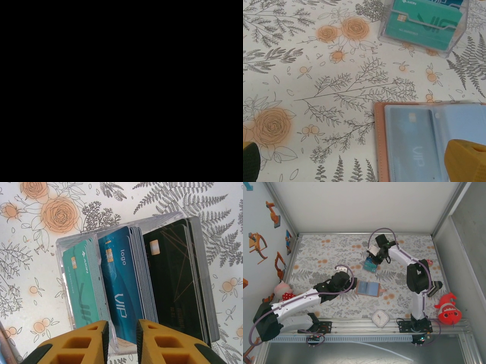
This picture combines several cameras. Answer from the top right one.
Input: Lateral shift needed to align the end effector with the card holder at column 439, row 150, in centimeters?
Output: right 10.4
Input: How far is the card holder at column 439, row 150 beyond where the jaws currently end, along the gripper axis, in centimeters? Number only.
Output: 10.5
